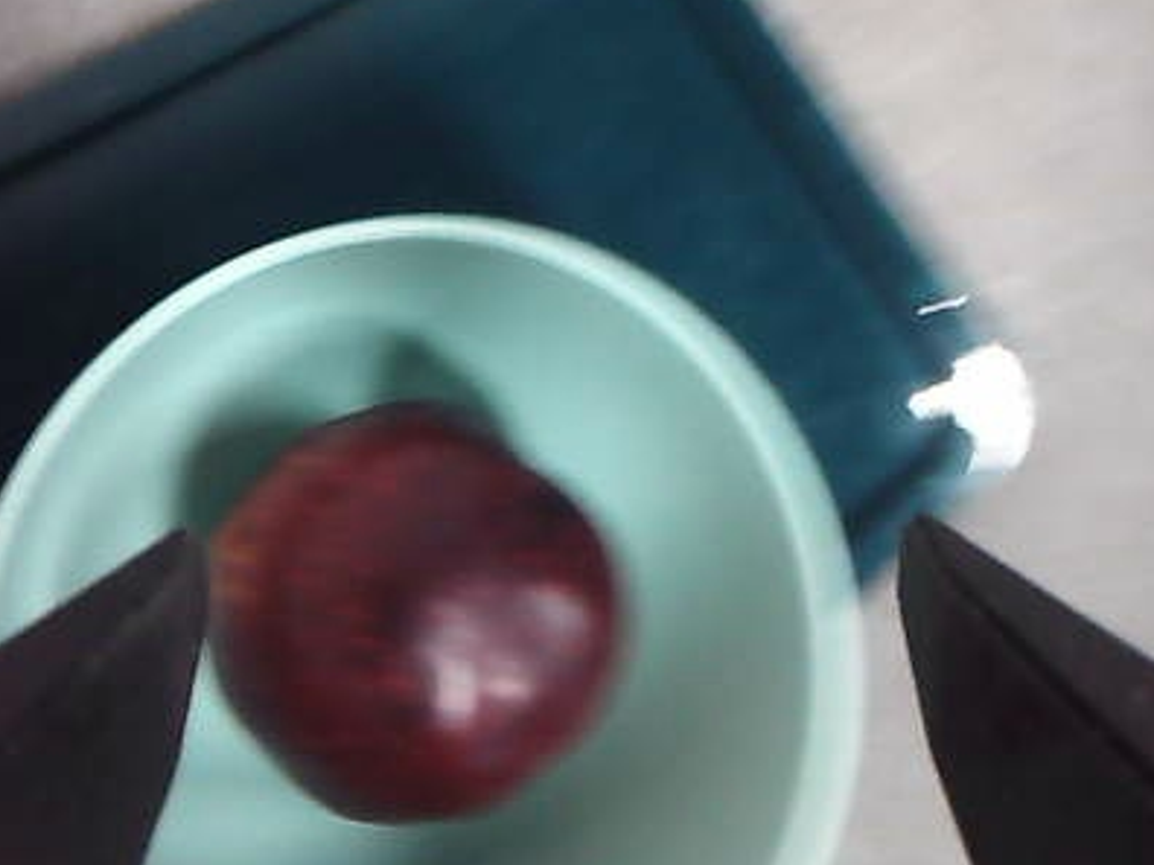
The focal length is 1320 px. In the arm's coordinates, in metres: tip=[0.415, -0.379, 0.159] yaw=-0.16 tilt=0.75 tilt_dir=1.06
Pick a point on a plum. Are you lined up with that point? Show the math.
Plum: at (415, 607)
Spot straight below the gripper: (430, 607)
Gap right in the image ~ -0.001 m
Gap up in the image ~ 0.000 m
Image right, in the arm's axes = (cos(yaw), sin(yaw)) = (cos(-0.16), sin(-0.16)) = (0.987, -0.159)
Image up, in the arm's axes = (-sin(yaw), cos(yaw)) = (0.159, 0.987)
Move = gap right * image right + gap up * image up = -0.001 * (0.987, -0.159) + 0.000 * (0.159, 0.987) = (-0.001, 0.000) m
New position = tip + move = (0.415, -0.379) + (-0.001, 0.000) = (0.414, -0.379) m
Distance to move = sqrt((-0.001)**2 + 0.000**2) = 0.001 m
Lined up (within 0.02 m)? 0.001 < 0.02, so yes
